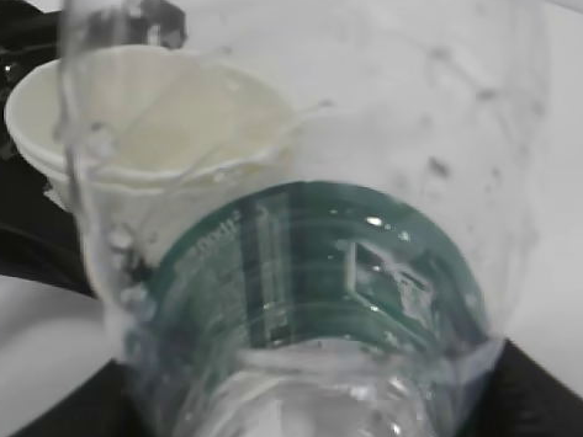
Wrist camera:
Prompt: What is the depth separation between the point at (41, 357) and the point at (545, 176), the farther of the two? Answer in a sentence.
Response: Depth-wise, the point at (545, 176) exceeds the point at (41, 357) by 76 mm.

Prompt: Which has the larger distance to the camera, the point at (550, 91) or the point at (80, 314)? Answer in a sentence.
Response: Of the point at (550, 91) and the point at (80, 314), the more remote from the camera is the point at (550, 91).

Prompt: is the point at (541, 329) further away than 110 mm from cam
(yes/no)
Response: Yes.

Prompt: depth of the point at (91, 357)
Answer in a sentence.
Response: The range from the camera to the point at (91, 357) is 221 mm.

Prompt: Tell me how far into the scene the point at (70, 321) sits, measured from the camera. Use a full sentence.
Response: The distance from the camera to the point at (70, 321) comes out to 235 mm.

